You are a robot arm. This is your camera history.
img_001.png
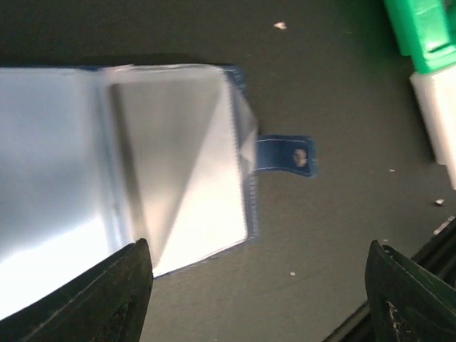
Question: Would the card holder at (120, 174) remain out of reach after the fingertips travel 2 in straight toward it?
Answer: Yes

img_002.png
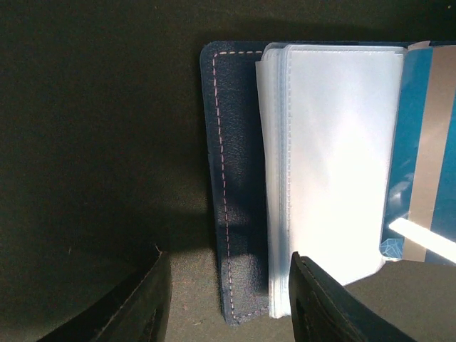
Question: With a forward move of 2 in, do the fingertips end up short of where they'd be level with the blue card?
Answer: No

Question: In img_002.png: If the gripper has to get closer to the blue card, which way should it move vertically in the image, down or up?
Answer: Up

